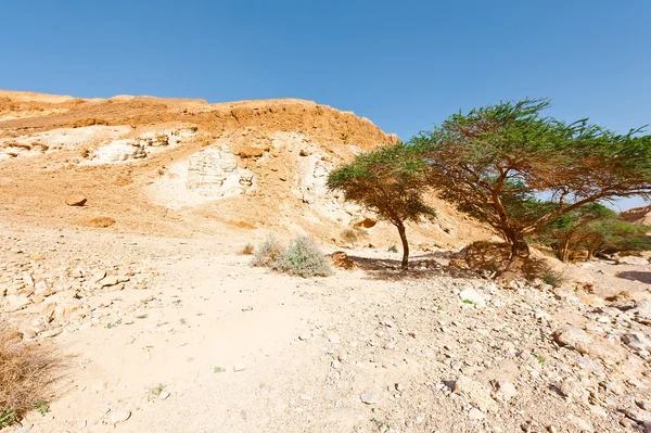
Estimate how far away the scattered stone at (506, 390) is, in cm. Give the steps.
Edge pixels: (496, 390), (517, 390)
Physical size ≈ 20.2 cm
Size in pixels = 517 - 496 = 21 px
Focal length ≈ 260 px
Depth = focal length * physical size / size in pixels = 260 * 20.2 / 21 = 250.1 cm
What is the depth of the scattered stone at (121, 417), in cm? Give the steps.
Edge pixels: (109, 419), (131, 412)
Physical size ≈ 21.0 cm
Size in pixels = sqrt((131 - 109)^2 + (419 - 412)^2) = 23 px
Depth = focal length * physical size / size in pixels = 260 * 21.0 / 23 = 237.4 cm
